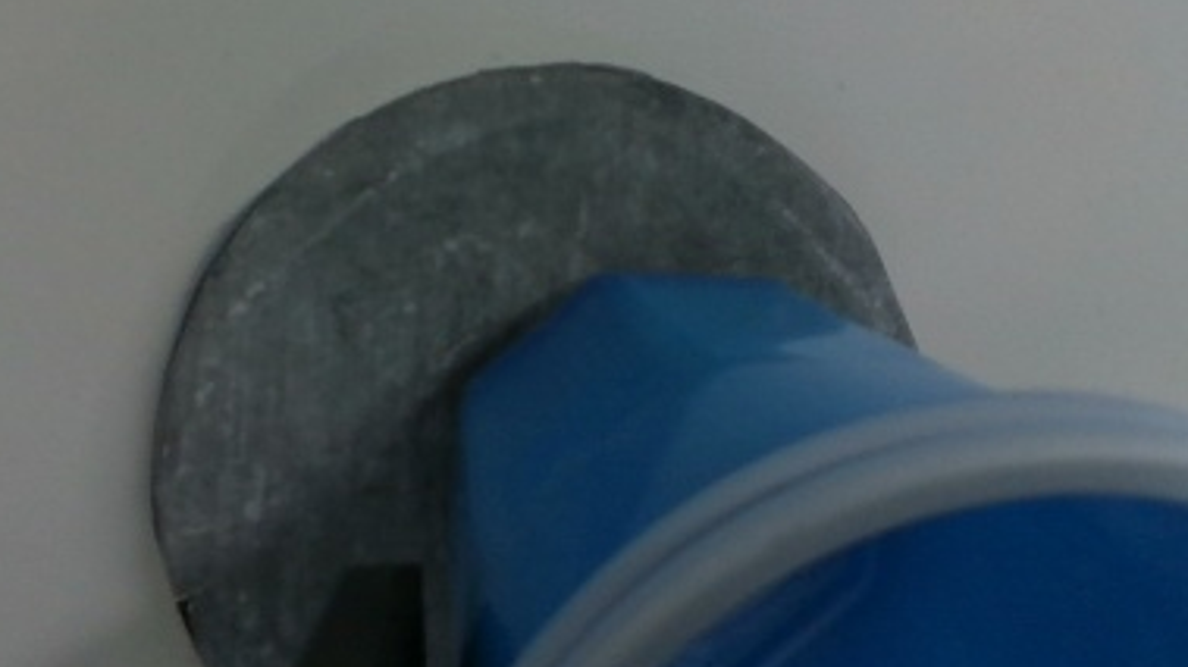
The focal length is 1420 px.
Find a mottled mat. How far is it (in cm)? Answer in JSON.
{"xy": [427, 302], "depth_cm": 15.4}
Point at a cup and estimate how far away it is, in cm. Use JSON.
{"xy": [800, 493], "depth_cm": 15.4}
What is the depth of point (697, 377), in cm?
15.4
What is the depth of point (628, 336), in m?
0.155
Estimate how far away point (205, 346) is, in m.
0.151
